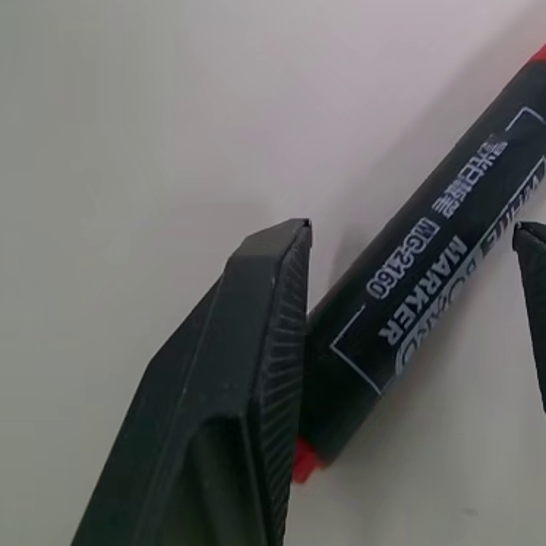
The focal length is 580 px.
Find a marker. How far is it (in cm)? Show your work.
Pixel: (379, 312)
Opposite edges: (410, 197), (485, 256)
Size in pixels = sqrt((485 - 410)^2 + (256 - 197)^2) = 95 px
Real size ≈ 1.8 cm
Depth = focal length * real size / size in pixels = 580 * 1.8 / 95 = 11.0 cm
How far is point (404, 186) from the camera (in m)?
0.12
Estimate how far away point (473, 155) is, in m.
0.12
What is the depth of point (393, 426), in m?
0.10
